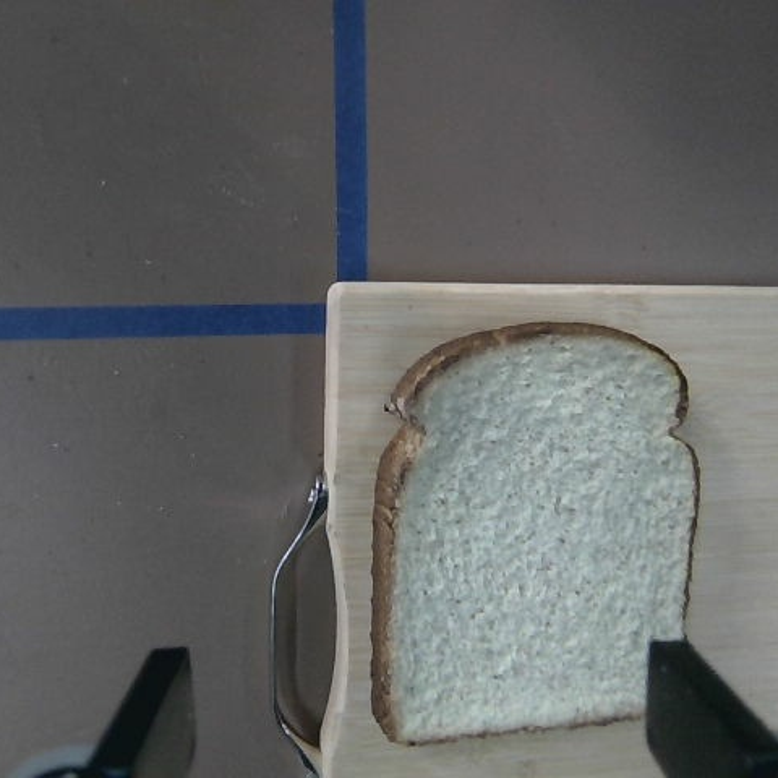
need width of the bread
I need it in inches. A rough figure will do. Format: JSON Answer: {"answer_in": 4}
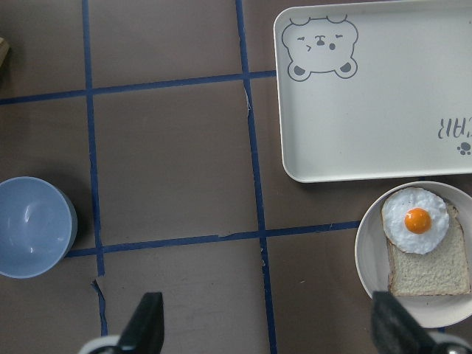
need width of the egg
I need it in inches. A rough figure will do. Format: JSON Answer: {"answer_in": 4}
